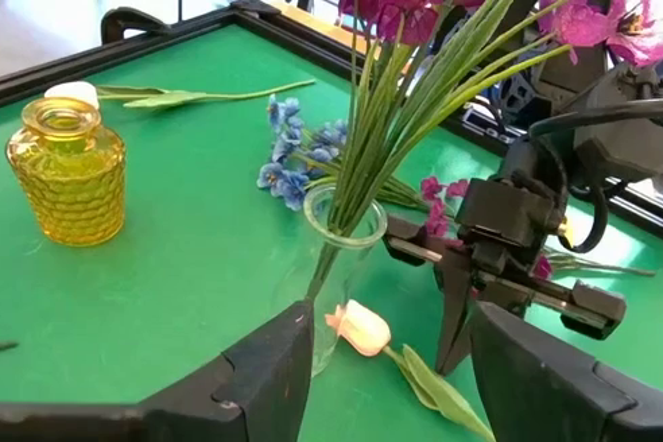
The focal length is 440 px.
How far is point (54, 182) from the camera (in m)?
0.29
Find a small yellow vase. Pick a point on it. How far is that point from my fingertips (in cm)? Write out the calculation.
Where the fingertips would meet: pixel (380, 323), depth ~ 11.0 cm
Small yellow vase: pixel (68, 167), depth ~ 29.6 cm
Ahead = object depth - fingertip depth = 29.6 - 11.0 = 18.6 cm
Right of the fingertips ~ -19.6 cm
Down from the fingertips ~ -7.3 cm
Distance = sqrt(ahead**2 + right**2 + down**2) = sqrt(18.6**2 + (-19.6)**2 + (-7.3)**2) = 28.0 cm
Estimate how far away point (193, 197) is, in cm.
41.5
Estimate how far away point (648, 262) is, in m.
0.56
